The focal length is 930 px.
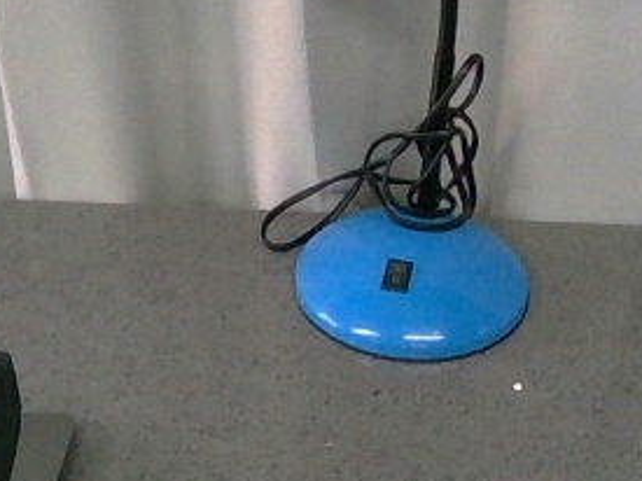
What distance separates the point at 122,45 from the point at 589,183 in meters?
0.319

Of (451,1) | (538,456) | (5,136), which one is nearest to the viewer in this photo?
(538,456)

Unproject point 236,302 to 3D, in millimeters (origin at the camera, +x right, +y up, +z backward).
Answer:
(-50, -36, -555)

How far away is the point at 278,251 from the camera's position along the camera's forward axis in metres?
0.599

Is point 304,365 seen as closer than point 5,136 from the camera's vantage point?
Yes

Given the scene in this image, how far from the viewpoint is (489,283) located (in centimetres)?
53.8

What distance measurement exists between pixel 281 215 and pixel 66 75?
169mm

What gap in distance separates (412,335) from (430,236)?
0.230 feet

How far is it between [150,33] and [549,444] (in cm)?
35.5

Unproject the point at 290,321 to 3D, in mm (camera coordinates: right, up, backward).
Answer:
(-18, -46, -542)

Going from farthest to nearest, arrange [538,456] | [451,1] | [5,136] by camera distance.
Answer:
[5,136] → [451,1] → [538,456]

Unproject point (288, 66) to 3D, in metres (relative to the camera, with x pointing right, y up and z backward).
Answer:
(-0.021, 0.109, -0.572)

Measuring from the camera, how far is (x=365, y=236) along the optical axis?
0.564 m

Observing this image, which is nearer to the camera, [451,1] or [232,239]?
[451,1]

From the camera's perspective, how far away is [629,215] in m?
0.630

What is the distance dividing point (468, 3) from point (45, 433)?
34.2 cm

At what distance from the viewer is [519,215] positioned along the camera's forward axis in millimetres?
641

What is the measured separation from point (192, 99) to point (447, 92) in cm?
20.2

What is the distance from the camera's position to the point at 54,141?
24.47 inches

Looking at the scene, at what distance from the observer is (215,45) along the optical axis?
614 millimetres

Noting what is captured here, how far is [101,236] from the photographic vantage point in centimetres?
61.2

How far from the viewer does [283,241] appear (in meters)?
0.608

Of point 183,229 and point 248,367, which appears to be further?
point 183,229
